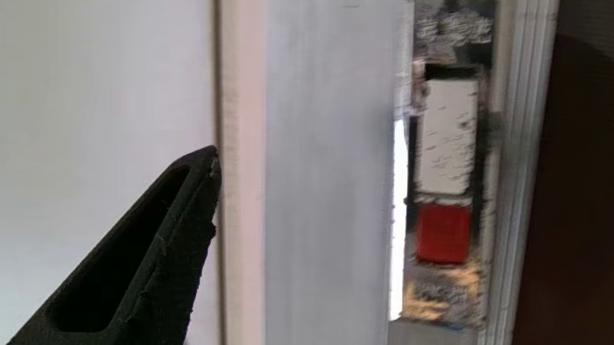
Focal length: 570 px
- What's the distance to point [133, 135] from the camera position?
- 42.3 cm
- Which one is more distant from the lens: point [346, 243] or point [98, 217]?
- point [98, 217]
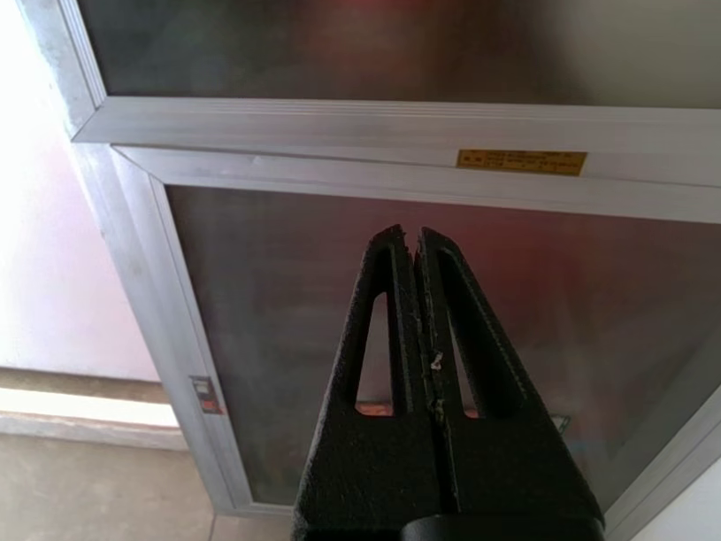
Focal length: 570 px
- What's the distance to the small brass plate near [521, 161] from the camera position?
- 40.6 cm
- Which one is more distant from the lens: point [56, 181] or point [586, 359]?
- point [56, 181]
